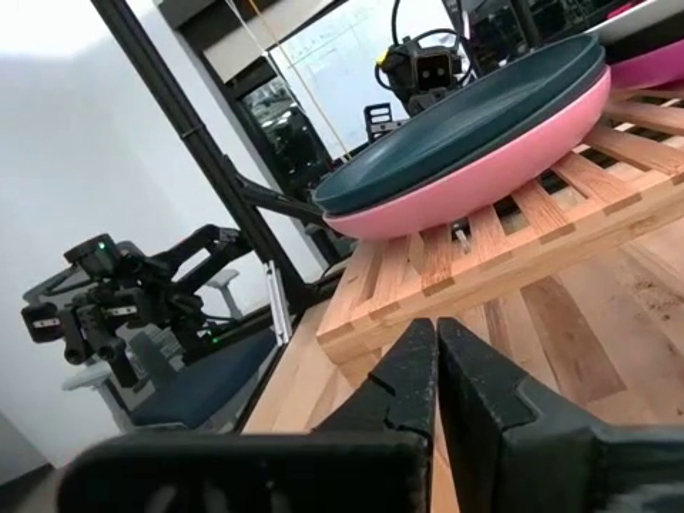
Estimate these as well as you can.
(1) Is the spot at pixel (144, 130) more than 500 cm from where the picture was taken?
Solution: No
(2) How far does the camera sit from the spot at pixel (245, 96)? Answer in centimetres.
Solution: 394.7 cm
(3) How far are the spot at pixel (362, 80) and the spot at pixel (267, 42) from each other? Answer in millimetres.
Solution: 896 mm
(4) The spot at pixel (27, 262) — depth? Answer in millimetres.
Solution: 2575 mm
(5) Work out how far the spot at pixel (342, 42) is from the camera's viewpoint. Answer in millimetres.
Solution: 3386 mm
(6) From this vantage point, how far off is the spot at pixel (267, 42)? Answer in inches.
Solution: 146.8 in
